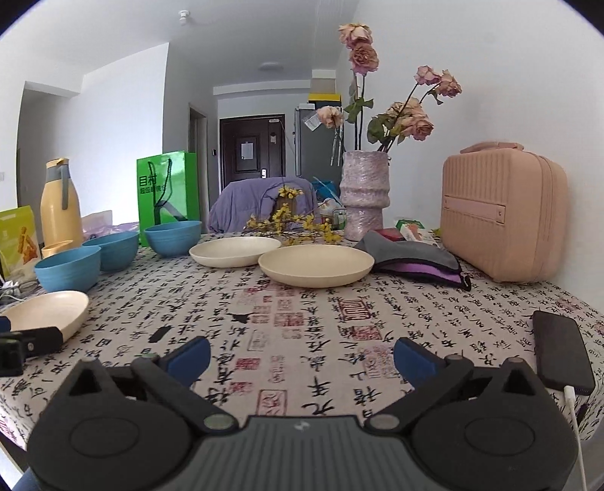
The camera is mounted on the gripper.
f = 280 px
The point at x=216, y=188 appears at a camera distance of 15.5 ft.
Between the point at x=472, y=352 and the point at x=157, y=67, the one that lies farther from the camera is the point at x=157, y=67.
The point at x=216, y=188 lies at a distance from the point at x=157, y=67 of about 8.3 ft.
Measured from the camera, the closer of the point at x=259, y=173 and the point at x=232, y=220 is the point at x=232, y=220.
